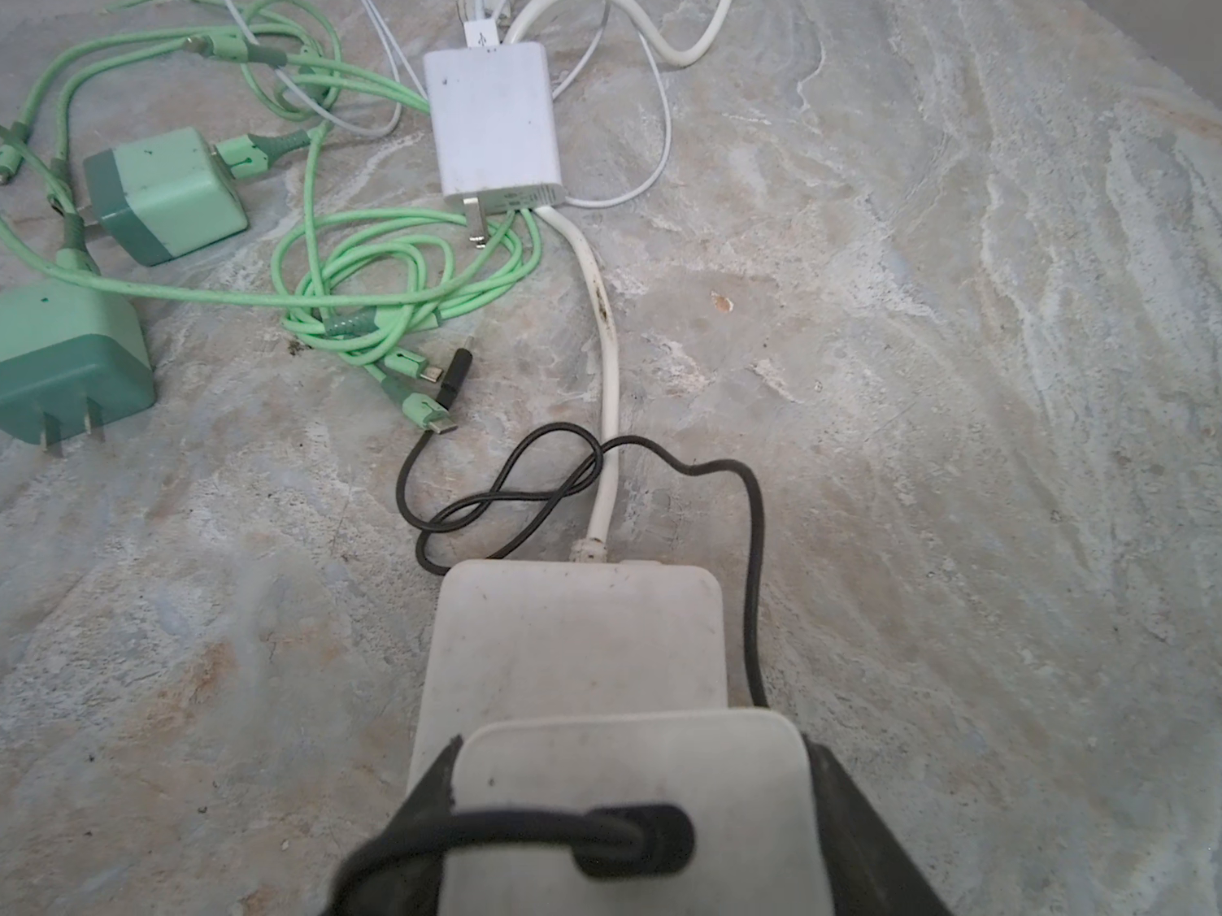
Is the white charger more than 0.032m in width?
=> Yes.
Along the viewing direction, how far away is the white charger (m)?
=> 0.22m.
